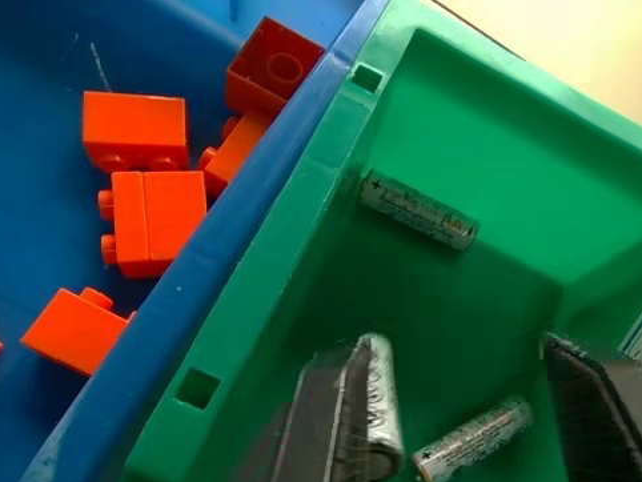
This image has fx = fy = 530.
the battery at <482, 436> aperture needed: 0.013 meters
direct distance the blue bin at <35, 233>–the battery at <482, 436>: 0.161 meters
